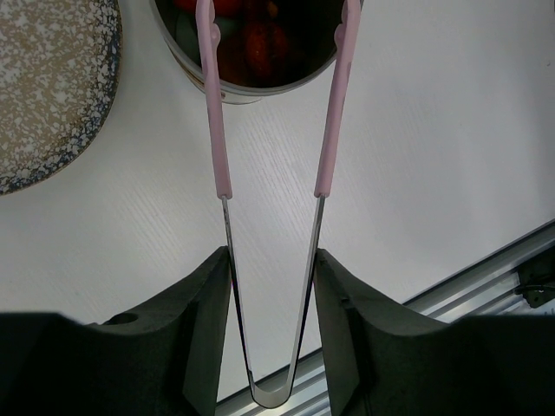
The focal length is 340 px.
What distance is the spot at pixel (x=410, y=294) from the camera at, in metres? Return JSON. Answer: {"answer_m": 0.411}
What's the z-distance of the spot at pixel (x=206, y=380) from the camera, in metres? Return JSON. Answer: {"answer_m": 0.095}
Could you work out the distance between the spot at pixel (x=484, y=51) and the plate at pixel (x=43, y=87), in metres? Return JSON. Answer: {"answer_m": 0.417}
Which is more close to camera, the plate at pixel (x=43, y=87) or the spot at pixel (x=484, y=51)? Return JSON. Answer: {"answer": "plate at pixel (x=43, y=87)"}
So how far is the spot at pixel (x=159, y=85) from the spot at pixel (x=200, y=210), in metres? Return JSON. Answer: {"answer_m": 0.119}
